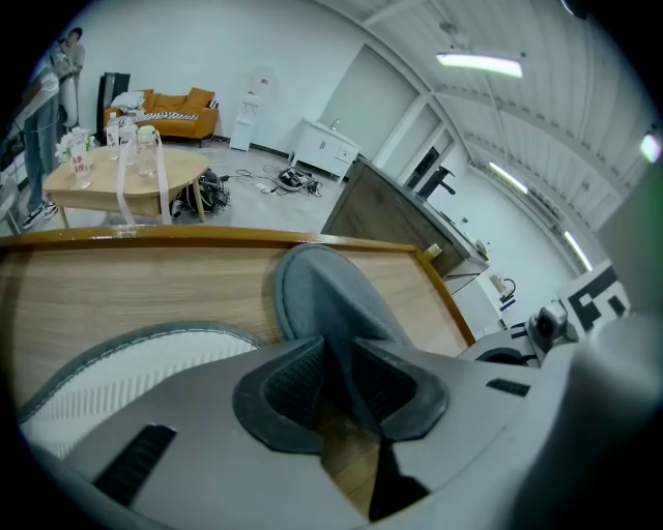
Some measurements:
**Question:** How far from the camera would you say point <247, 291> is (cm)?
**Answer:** approximately 11 cm

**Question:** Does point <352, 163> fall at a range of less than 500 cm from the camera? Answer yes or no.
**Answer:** yes

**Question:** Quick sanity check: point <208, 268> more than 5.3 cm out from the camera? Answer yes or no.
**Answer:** yes

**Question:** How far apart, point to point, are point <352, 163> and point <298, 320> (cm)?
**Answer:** approximately 338 cm

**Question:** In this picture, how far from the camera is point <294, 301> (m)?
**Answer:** approximately 0.11 m

